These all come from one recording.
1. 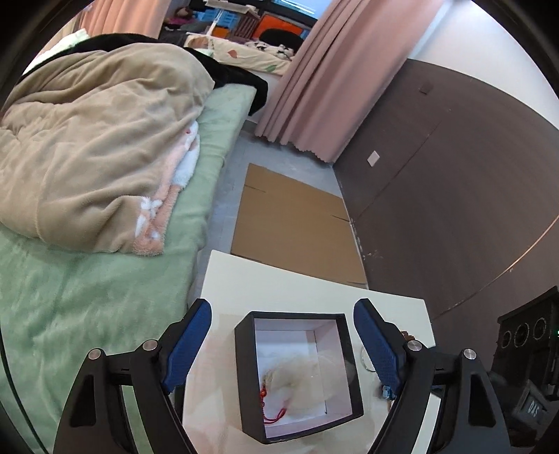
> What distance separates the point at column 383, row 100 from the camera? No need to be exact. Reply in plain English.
The camera is separated from the point at column 383, row 100 by 117 centimeters.
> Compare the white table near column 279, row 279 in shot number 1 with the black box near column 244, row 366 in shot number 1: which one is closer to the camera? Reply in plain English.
Of the two, the white table near column 279, row 279 in shot number 1 and the black box near column 244, row 366 in shot number 1, the one nearest the camera is the black box.
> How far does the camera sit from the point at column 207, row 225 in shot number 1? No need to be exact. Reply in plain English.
The z-distance from the camera to the point at column 207, row 225 in shot number 1 is 32 centimeters.
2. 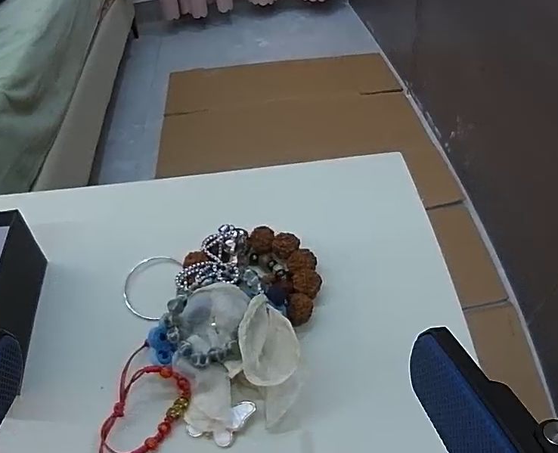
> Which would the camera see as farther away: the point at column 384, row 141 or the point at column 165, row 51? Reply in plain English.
Given the point at column 384, row 141 and the point at column 165, row 51, the farther one from the lens is the point at column 165, row 51.
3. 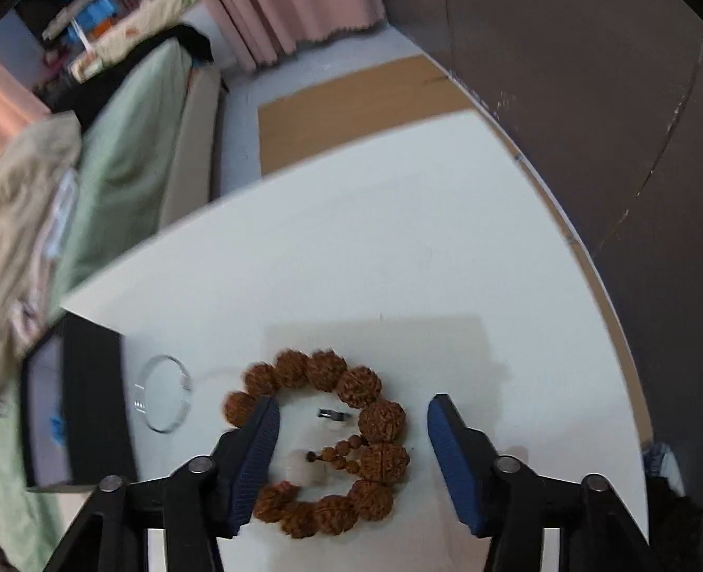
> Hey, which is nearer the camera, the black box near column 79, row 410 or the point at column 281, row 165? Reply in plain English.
Between the black box near column 79, row 410 and the point at column 281, row 165, the one that comes first in depth is the black box near column 79, row 410.
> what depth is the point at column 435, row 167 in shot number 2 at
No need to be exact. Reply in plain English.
The point at column 435, row 167 in shot number 2 is at a depth of 102 centimeters.
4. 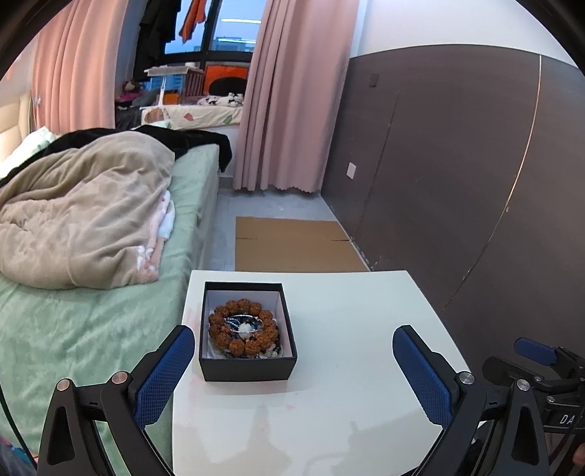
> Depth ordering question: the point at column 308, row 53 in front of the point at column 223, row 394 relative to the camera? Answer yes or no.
No
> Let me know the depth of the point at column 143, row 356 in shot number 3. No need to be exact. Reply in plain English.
Looking through the camera, the point at column 143, row 356 in shot number 3 is about 19 centimeters away.
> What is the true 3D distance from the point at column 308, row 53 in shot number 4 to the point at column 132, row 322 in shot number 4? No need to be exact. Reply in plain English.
The 3D distance between the point at column 308, row 53 in shot number 4 and the point at column 132, row 322 in shot number 4 comes to 168 centimeters.
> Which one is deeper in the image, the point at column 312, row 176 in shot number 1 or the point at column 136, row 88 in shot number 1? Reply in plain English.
Of the point at column 136, row 88 in shot number 1 and the point at column 312, row 176 in shot number 1, the one with the larger depth is the point at column 312, row 176 in shot number 1.
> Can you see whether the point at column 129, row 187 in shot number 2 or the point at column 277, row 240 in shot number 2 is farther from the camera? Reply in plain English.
In terms of distance to the camera, between the point at column 129, row 187 in shot number 2 and the point at column 277, row 240 in shot number 2 the larger belongs to the point at column 129, row 187 in shot number 2.
